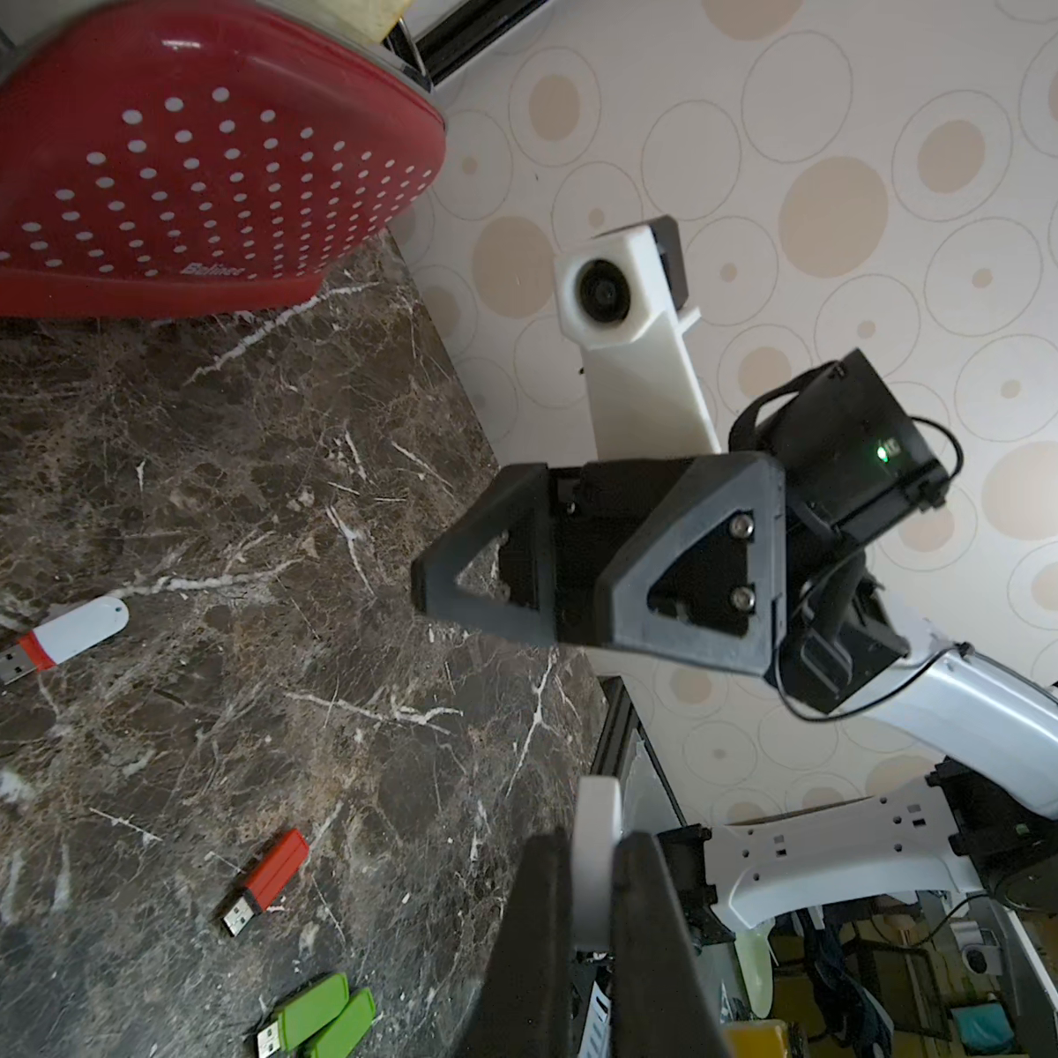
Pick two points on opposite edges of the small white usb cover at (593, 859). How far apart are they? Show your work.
True size ≈ 2.6 cm
Endpoints: (582, 950), (604, 775)
Size in pixels = sqrt((604 - 582)^2 + (950 - 775)^2) = 176 px
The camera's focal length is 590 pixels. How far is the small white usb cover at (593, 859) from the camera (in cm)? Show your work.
Distance = focal length * true size / size in pixels = 590 * 2.6 / 176 = 8.7 cm
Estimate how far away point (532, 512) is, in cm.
21.7
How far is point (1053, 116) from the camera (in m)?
0.544
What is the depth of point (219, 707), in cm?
32.2
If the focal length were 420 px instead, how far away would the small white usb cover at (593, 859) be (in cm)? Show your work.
Distance = focal length * true size / size in pixels = 420 * 2.6 / 176 = 6.2 cm
